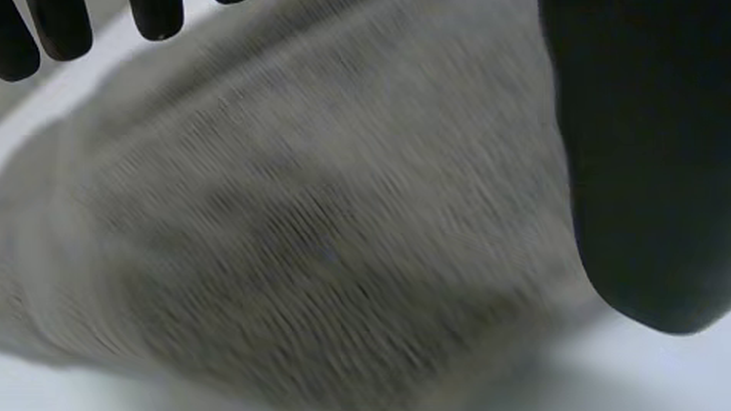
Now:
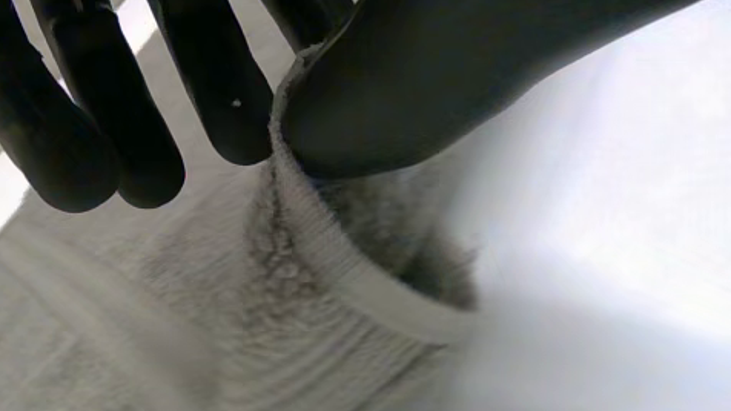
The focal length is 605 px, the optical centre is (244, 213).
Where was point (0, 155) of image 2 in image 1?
out of view
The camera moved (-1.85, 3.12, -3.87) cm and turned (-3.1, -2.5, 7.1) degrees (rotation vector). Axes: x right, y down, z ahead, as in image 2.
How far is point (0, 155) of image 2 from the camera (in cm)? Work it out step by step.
Match in image 1: out of view, so can't triangulate
Estimated depth ≈ 59.6 cm
